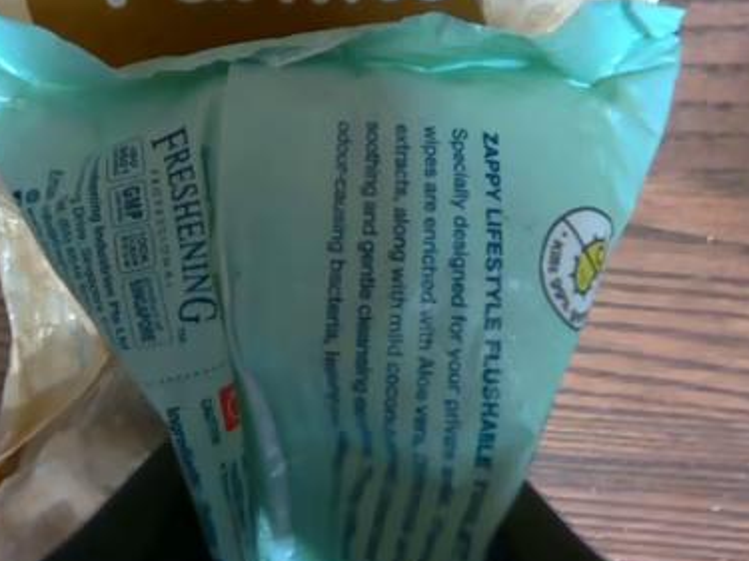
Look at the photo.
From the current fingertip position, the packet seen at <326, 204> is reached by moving 0.1 cm right, 4.2 cm up and 0.6 cm back.
